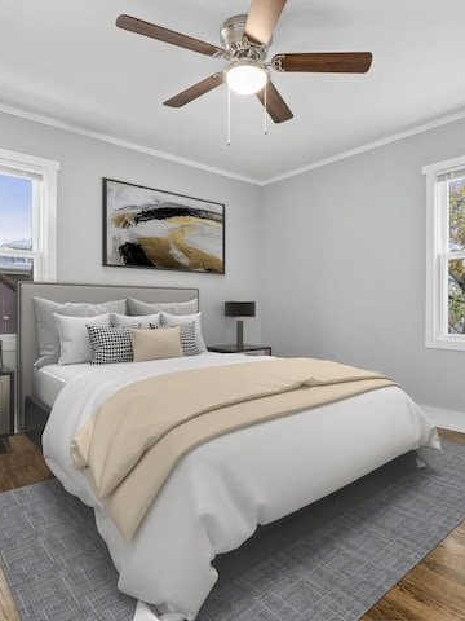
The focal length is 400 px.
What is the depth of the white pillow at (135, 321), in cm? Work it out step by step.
Edge pixels: (110, 320), (160, 320)
True size ~ 41.2 cm
Apparent size = 160 - 110 = 50 px
Distance = focal length * true size / apparent size = 400 * 41.2 / 50 = 329.6 cm
